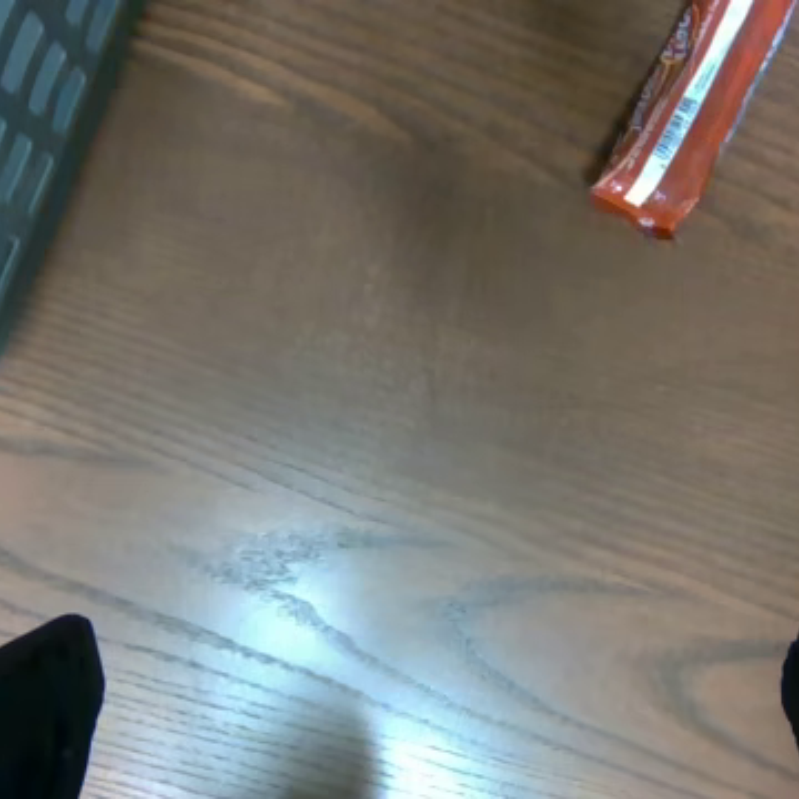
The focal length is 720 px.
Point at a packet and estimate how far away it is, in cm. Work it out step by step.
Pixel: (724, 43)
Edge pixels: (648, 77), (735, 123)
Apparent size = sqrt((735 - 648)**2 + (123 - 77)**2) = 98 px
Real size ~ 4.7 cm
Depth = focal length * real size / apparent size = 720 * 4.7 / 98 = 34.5 cm
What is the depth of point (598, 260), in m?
0.354
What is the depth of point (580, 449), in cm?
35.6
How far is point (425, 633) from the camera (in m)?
0.354
